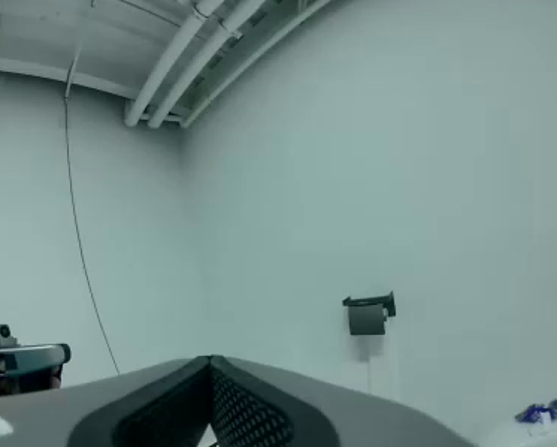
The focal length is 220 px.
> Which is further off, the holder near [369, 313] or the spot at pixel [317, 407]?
holder near [369, 313]
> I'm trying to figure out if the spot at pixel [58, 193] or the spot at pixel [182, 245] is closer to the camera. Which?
spot at pixel [58, 193]
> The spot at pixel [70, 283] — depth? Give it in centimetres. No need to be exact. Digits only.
83
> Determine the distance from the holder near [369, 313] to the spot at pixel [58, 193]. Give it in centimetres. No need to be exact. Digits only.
166
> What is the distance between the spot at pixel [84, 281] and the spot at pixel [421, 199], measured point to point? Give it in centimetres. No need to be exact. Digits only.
162
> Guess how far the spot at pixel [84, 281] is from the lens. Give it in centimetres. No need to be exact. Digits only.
89
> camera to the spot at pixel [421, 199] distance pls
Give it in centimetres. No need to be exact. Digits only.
84
